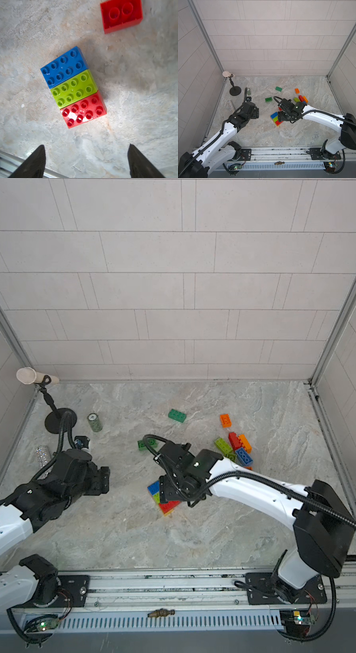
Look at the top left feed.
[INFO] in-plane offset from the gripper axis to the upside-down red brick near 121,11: right 2 inches; up 4 inches
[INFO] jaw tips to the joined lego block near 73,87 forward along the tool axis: 3 inches
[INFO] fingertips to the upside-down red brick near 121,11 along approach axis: 4 inches
